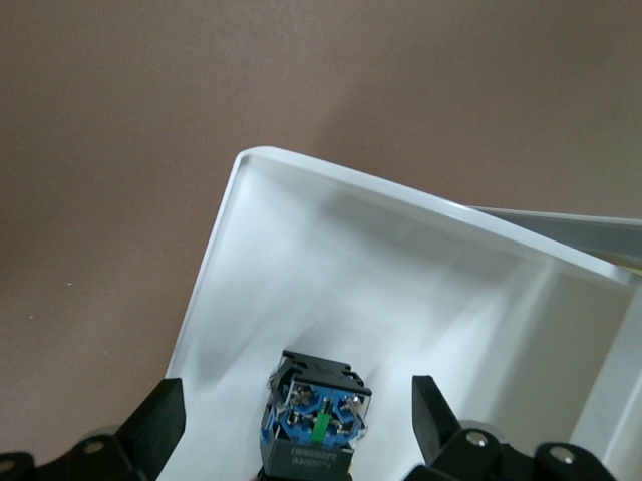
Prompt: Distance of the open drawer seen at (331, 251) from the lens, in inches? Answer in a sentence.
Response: The z-distance from the camera to the open drawer seen at (331, 251) is 6.3 inches.

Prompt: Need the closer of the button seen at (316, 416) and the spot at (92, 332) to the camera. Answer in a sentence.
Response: Looking at the button seen at (316, 416) and the spot at (92, 332), what sits nearer the lens is the button seen at (316, 416).

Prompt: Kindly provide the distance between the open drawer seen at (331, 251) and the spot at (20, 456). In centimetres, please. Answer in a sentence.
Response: The Euclidean distance from the open drawer seen at (331, 251) to the spot at (20, 456) measures 11.3 centimetres.

